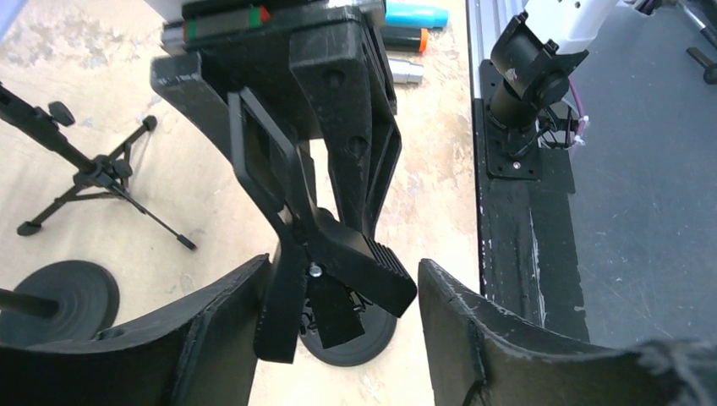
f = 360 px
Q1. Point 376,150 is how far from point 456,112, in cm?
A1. 37.5 cm.

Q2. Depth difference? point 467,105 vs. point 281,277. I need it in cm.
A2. 39.9 cm.

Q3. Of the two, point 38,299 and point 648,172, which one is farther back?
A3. Point 648,172.

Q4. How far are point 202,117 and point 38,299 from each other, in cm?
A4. 35.9 cm.

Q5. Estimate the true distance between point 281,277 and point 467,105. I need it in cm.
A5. 46.8 cm.

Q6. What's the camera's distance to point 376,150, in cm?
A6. 17.9 cm.

